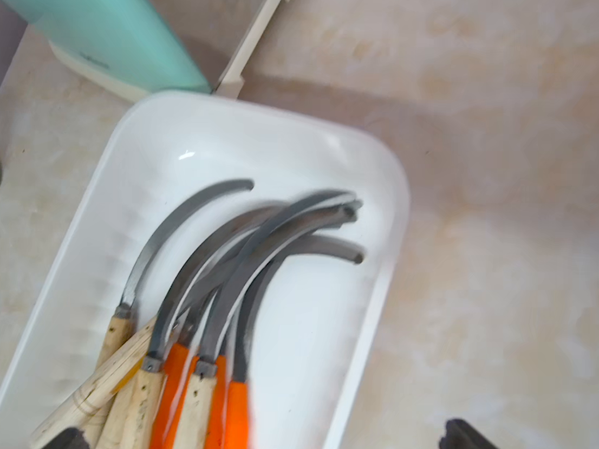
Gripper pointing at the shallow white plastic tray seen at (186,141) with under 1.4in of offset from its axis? Nope
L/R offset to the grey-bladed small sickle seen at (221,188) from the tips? Lining my fingers up with the grey-bladed small sickle seen at (221,188) takes a sideways move of 1.7in to the left.
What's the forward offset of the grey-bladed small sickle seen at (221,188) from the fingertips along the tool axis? Looking down the gripper's axis, the fingertips are behind the grey-bladed small sickle seen at (221,188) by 10.4in.
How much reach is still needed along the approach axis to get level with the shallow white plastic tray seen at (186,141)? The gripper's remaining advance to be level with the shallow white plastic tray seen at (186,141) is 10.7in.
